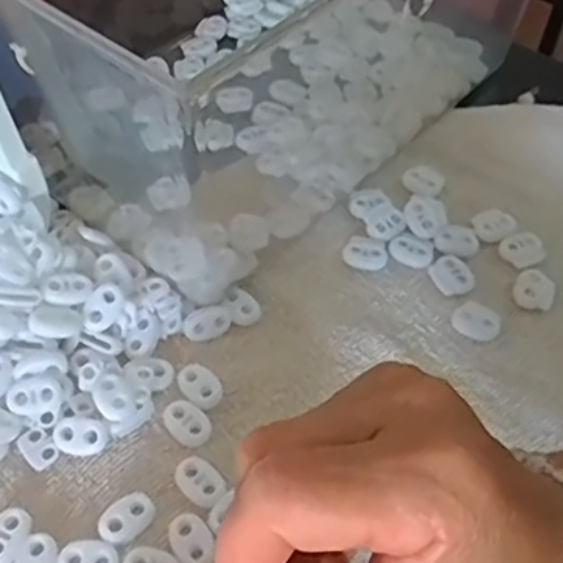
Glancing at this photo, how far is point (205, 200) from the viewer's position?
1.313 ft

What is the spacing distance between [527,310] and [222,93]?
0.21 m

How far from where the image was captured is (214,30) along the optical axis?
19.28 inches

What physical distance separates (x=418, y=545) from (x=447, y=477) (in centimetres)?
1.8

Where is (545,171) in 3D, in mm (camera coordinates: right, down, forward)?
(145, -61, 418)

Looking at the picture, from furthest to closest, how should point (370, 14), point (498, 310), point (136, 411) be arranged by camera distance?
point (370, 14) > point (498, 310) > point (136, 411)

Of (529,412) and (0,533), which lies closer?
(0,533)

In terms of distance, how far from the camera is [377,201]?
0.41 m

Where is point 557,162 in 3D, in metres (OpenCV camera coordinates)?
(0.152, -0.066, 0.419)

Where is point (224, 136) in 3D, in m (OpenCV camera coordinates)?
(-0.032, -0.082, 0.427)

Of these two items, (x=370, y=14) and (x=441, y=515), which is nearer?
(x=441, y=515)

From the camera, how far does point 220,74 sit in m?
0.46

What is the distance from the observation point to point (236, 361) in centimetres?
35.0

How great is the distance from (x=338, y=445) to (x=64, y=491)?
16.0 cm

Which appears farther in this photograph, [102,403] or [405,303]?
[405,303]

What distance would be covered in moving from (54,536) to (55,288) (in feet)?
0.34

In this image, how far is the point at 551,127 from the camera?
42.9 centimetres

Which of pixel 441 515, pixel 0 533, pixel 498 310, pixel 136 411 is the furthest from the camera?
pixel 498 310

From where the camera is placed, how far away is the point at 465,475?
18.4cm

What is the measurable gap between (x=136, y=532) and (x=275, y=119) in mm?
237

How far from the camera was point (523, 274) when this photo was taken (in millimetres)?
377

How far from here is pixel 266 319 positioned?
362 millimetres

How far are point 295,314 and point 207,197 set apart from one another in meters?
0.08
